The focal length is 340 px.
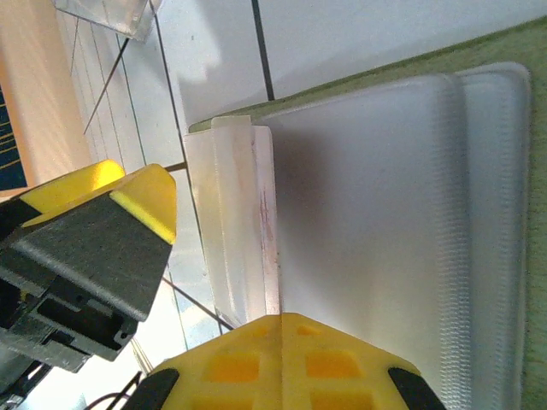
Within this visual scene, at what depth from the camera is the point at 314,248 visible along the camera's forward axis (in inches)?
4.39

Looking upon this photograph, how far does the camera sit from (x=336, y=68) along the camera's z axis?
0.090m

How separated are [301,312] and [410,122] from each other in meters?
0.084

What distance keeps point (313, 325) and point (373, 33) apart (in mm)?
70

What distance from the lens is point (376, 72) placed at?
8.0cm

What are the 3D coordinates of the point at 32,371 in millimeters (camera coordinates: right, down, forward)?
(-125, 84, 173)

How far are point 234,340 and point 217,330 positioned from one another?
0.520 feet

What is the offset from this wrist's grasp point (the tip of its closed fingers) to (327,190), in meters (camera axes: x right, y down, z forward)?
(0.014, -0.040, 0.006)

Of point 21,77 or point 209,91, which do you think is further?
point 21,77

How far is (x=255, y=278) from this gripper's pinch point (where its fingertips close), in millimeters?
41

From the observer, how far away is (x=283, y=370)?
0.204 ft

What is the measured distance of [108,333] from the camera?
146mm

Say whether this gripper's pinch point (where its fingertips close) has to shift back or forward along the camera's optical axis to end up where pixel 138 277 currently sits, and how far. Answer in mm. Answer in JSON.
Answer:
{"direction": "forward", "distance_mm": 48}

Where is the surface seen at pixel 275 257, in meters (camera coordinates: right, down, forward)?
(0.001, 0.018, 0.126)

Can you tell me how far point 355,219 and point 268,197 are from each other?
3.7cm

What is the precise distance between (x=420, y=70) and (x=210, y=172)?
0.107 metres

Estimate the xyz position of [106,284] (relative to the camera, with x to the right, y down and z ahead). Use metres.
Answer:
(-0.066, 0.030, 0.133)

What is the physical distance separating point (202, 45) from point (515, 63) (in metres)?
0.129

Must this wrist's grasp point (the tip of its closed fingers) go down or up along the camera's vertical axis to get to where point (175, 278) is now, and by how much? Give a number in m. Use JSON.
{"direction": "down", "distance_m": 0.026}

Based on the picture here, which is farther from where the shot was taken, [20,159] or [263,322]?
[20,159]

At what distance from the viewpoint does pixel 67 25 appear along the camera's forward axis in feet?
1.619

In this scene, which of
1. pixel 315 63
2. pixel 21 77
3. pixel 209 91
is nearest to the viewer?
pixel 315 63

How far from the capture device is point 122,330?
5.75 inches

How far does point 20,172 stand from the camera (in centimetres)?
63.3

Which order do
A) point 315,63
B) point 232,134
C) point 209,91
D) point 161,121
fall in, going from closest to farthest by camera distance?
point 315,63 < point 232,134 < point 209,91 < point 161,121

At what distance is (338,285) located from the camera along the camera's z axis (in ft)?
0.344

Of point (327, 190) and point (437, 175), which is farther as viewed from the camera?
point (327, 190)
